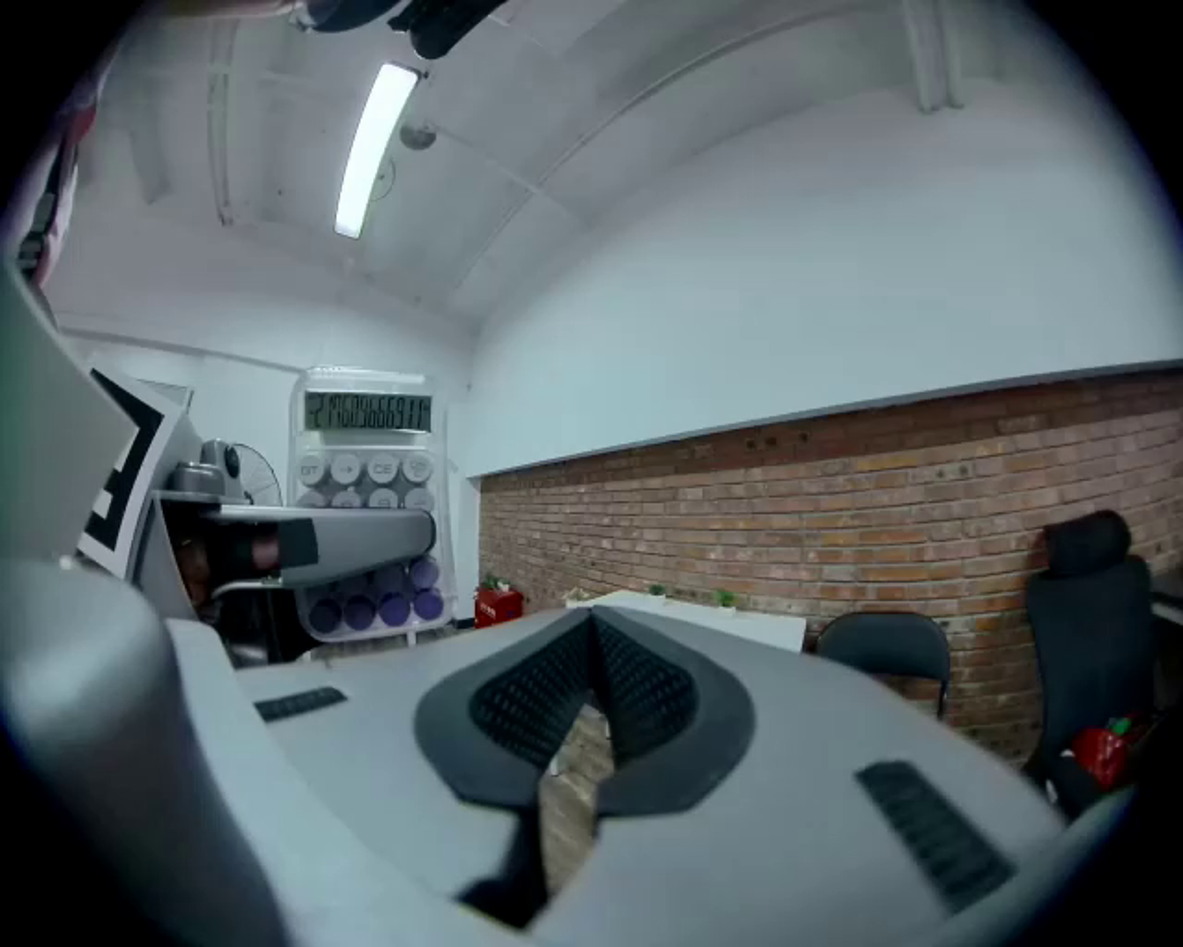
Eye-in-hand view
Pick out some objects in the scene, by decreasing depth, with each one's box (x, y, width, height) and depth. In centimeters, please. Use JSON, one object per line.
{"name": "red box", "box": [473, 588, 50, 41], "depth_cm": 172.5}
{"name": "white table", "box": [579, 590, 227, 63], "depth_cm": 65.8}

